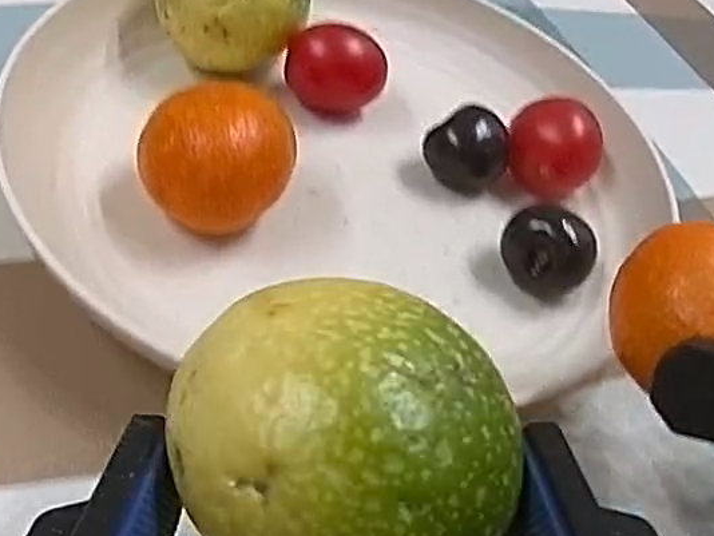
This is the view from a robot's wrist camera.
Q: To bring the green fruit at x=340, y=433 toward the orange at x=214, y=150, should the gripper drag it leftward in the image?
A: yes
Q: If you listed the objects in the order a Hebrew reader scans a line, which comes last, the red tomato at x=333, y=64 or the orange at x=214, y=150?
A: the orange
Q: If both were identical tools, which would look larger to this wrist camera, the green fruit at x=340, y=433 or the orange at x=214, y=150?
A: the green fruit
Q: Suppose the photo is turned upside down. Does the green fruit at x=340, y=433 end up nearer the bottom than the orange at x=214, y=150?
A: no
